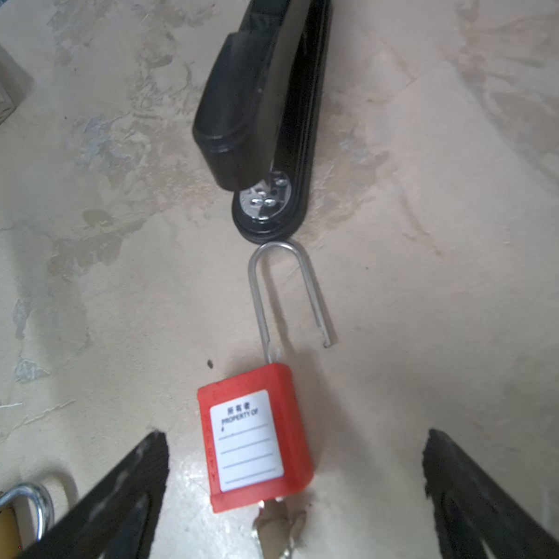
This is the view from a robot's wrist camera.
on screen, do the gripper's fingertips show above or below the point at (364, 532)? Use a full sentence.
In the 2D image, the gripper's fingertips are above the point at (364, 532).
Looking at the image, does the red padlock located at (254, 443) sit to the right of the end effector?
no
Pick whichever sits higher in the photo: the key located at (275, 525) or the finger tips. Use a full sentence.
In the photo, the finger tips appear higher than the key located at (275, 525).
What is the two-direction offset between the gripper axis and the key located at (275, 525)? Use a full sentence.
To line the gripper up with the key located at (275, 525) in its own frame, it should move 1 cm left and 5 cm down.
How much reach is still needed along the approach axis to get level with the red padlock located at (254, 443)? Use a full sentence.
Depth-wise, along the approach, the red padlock located at (254, 443) lies in front of the fingers by 2 cm.
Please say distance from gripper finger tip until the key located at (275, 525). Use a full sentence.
The key located at (275, 525) lies roughly 5 cm from the fingertips.
